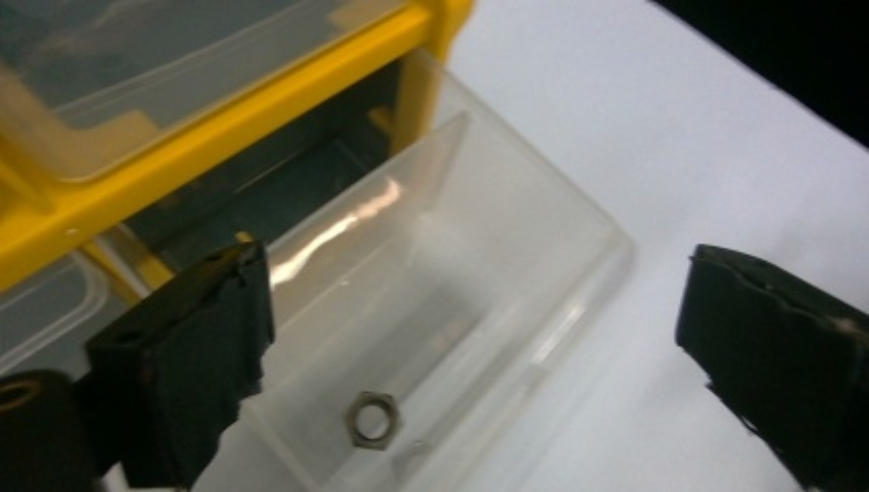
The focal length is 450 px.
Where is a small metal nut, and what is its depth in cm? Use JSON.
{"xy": [382, 400], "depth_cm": 17.2}
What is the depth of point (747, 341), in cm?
7.4
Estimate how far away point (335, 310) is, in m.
0.22
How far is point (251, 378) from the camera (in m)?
0.08
